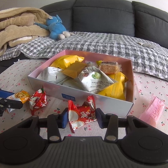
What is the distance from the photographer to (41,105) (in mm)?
183

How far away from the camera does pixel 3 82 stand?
0.285 metres

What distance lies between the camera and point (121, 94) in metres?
0.178

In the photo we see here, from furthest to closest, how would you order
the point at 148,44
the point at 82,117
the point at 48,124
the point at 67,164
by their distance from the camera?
1. the point at 148,44
2. the point at 82,117
3. the point at 48,124
4. the point at 67,164

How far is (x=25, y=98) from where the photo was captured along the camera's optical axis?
0.618 feet

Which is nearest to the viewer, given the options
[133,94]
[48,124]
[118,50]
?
[48,124]

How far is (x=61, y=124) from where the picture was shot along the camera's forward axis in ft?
0.308

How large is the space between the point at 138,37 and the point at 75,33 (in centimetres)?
54.2

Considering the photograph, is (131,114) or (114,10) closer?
(131,114)

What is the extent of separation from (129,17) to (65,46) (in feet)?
2.189

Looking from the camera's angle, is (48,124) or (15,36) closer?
(48,124)

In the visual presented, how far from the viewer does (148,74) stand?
281 millimetres

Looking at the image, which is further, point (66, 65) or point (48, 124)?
point (66, 65)

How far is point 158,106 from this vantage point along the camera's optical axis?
15.3 centimetres

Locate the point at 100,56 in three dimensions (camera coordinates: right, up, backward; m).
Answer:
(0.056, 0.092, -0.315)

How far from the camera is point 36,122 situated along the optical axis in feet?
0.244

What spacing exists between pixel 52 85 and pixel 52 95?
0.033 m

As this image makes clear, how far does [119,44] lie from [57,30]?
0.498 m

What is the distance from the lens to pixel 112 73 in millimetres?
210

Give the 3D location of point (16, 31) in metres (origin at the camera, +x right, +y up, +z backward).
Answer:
(-0.506, 0.406, -0.513)

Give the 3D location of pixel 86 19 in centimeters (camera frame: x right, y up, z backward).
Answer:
(2.5, 56.1, -70.0)

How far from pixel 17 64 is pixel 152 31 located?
0.993m

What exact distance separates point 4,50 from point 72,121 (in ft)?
2.629
